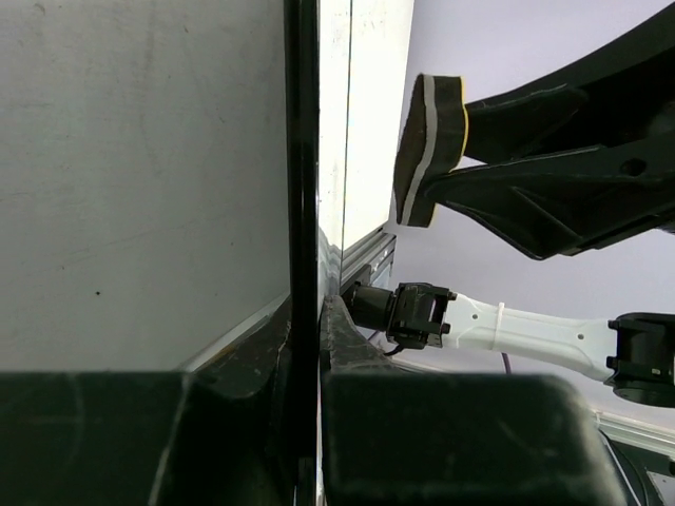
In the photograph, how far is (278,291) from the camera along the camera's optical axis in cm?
39.1

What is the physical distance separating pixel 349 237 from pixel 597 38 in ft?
1.71

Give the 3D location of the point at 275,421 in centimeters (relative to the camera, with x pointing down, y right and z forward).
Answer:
(2.9, -0.9, 7.2)

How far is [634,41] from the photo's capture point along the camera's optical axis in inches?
7.01

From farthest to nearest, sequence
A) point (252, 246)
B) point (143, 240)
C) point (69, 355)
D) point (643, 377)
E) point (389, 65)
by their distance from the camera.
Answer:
1. point (389, 65)
2. point (643, 377)
3. point (252, 246)
4. point (143, 240)
5. point (69, 355)

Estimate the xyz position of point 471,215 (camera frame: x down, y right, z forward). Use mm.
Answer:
(-20, 68, 197)

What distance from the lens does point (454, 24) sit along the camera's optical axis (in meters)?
0.72

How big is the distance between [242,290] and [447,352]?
64.0cm

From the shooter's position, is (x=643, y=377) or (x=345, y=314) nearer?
(x=345, y=314)

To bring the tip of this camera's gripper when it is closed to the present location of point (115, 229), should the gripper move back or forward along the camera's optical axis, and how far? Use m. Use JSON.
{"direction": "forward", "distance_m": 0.052}

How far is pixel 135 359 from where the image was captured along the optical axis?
23.0 centimetres

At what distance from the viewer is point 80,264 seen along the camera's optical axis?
0.19m

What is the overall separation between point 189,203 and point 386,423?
23.9cm

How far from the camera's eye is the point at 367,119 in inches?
21.91

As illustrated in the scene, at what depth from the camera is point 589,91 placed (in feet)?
0.61

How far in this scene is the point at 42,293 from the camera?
0.17m

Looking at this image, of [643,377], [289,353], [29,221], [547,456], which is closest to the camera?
[547,456]

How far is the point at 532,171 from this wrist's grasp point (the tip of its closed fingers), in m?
0.11

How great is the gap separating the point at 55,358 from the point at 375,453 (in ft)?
0.66

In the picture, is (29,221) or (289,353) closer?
(289,353)

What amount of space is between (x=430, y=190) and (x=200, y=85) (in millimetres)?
149

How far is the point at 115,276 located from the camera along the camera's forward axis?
0.677 ft

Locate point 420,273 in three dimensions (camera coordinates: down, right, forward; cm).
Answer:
(3.5, 19.1, 87.0)

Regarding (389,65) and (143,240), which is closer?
(143,240)

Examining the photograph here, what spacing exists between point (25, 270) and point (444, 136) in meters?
0.17

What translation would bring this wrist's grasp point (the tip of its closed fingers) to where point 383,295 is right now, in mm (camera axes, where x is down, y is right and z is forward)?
(38, 82, 440)

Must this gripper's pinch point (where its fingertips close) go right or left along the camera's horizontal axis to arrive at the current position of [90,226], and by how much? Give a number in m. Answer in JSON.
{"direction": "left", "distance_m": 0.104}
